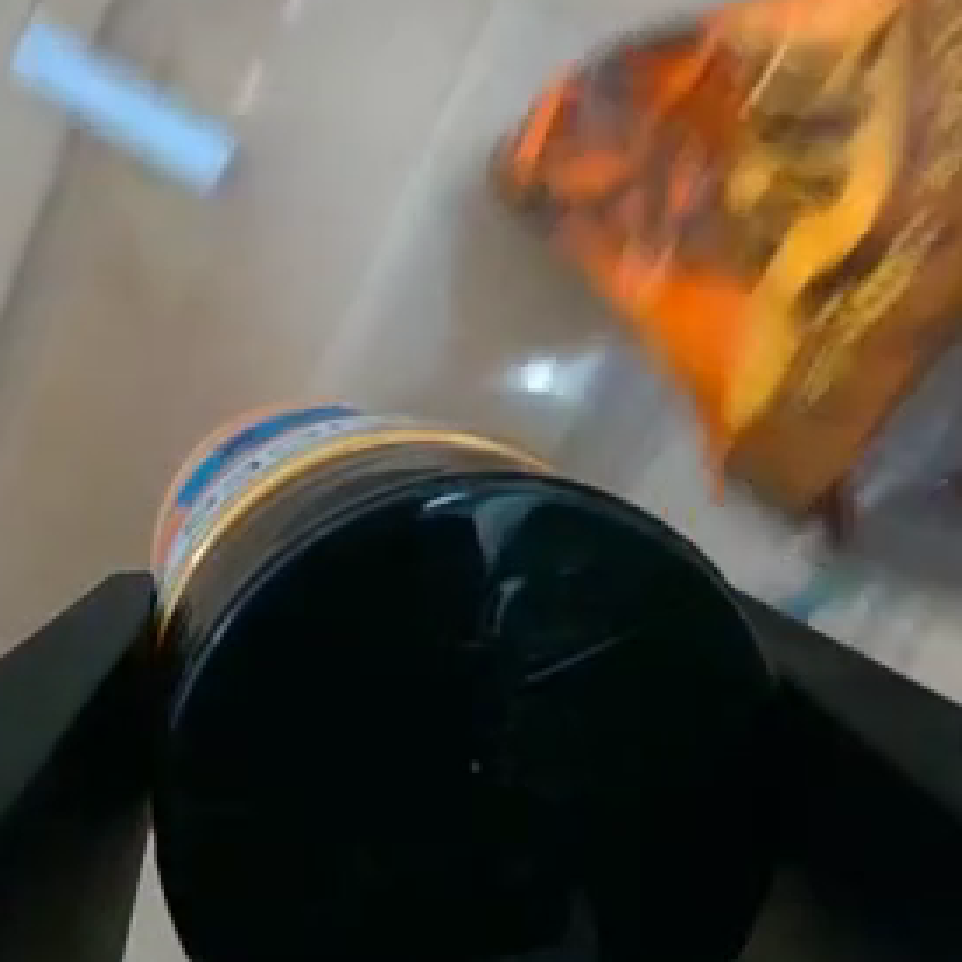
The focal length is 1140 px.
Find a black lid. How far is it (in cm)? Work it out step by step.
Position in the image: (463, 851)
Edge pixels: (162, 757), (753, 757)
Size in the image = 753 − 162 = 591 px
Physical size ≈ 4.2 cm
Depth = focal length × physical size ÷ size in the image = 1140 × 4.2 ÷ 591 = 8.1 cm
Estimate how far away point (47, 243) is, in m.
0.188
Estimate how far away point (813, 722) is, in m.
0.077
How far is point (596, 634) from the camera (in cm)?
7.8
